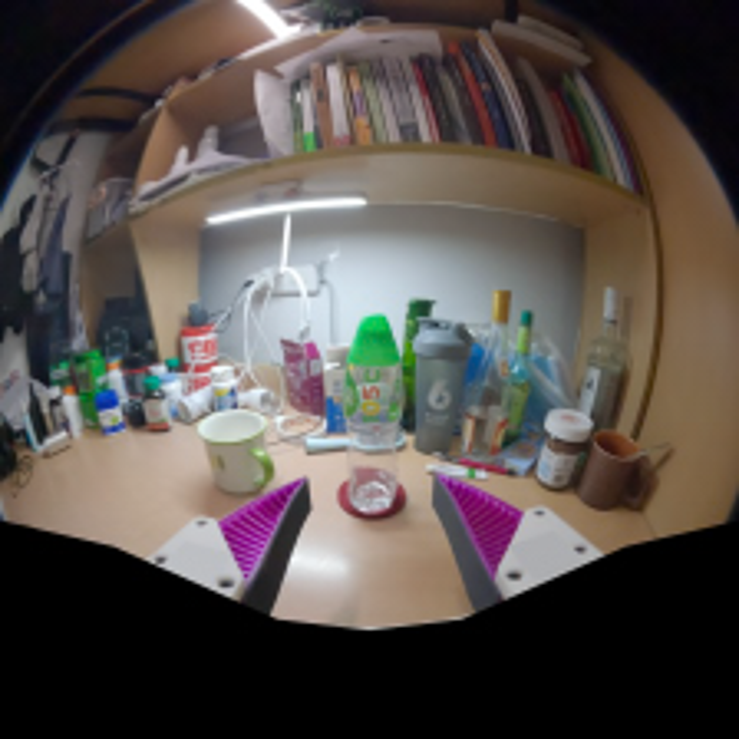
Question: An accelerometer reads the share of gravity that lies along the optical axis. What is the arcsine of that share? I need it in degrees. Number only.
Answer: 16

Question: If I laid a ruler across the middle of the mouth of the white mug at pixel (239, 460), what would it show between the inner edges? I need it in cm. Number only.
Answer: 9

